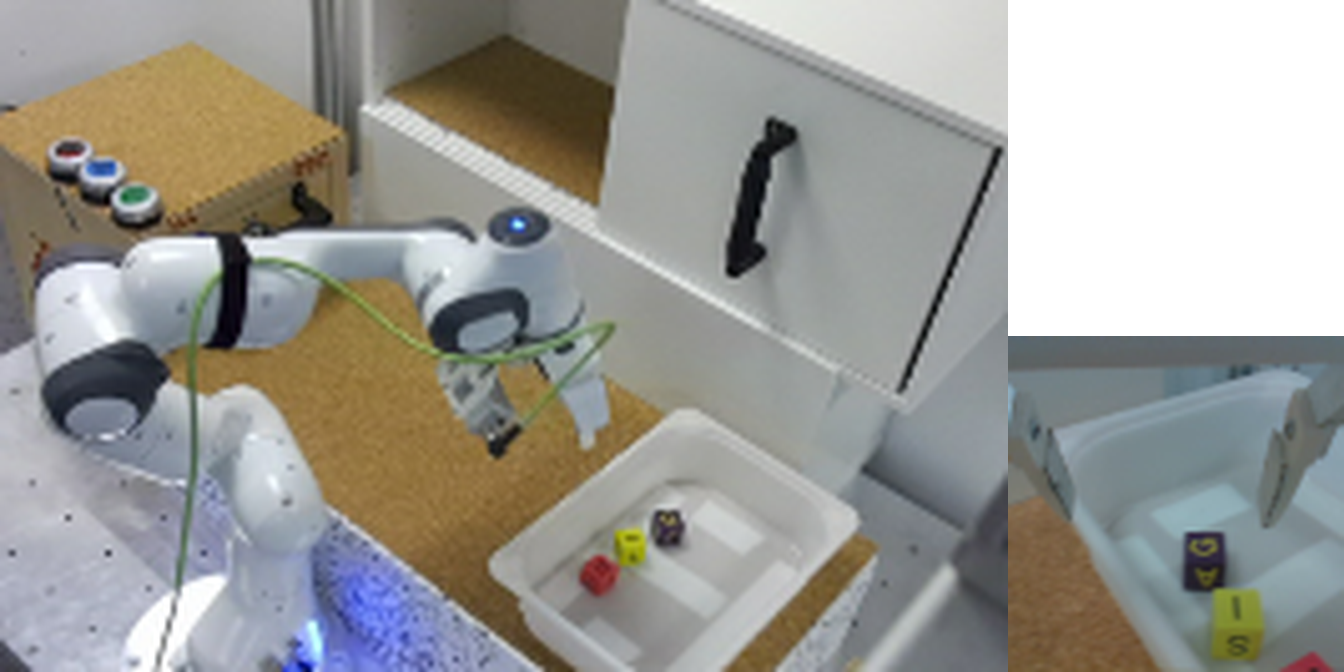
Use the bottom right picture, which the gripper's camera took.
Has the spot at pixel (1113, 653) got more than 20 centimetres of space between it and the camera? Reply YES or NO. YES
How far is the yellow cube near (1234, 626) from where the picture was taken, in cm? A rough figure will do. About 28 centimetres
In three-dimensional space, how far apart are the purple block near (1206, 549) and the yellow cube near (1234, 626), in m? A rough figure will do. About 0.07 metres
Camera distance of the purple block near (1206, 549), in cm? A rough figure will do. About 34 centimetres
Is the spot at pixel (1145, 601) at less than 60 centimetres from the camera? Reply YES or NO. YES
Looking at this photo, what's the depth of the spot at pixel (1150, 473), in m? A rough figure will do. About 0.42 metres
